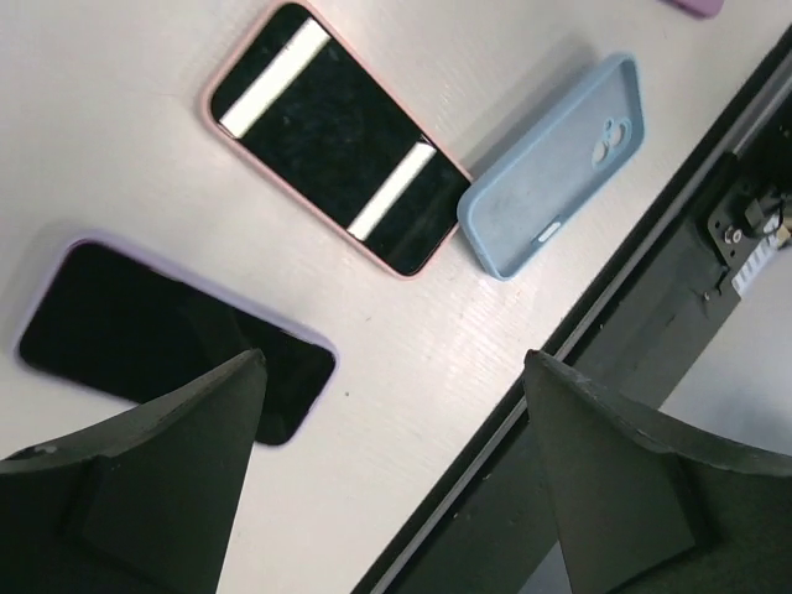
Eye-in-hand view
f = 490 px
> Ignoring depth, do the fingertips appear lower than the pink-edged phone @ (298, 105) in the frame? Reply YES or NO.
YES.
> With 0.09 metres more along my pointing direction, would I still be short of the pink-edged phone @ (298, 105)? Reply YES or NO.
YES
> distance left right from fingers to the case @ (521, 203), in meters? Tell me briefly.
Measured left/right from the fingertips, the case @ (521, 203) sits 0.080 metres right.
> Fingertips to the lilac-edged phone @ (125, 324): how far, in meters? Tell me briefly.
From the end effector fingertips to the lilac-edged phone @ (125, 324) it is 0.156 metres.
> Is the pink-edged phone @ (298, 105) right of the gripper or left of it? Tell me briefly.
To center on the pink-edged phone @ (298, 105), the arm must translate left.
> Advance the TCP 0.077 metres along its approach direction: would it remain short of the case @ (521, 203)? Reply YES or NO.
YES
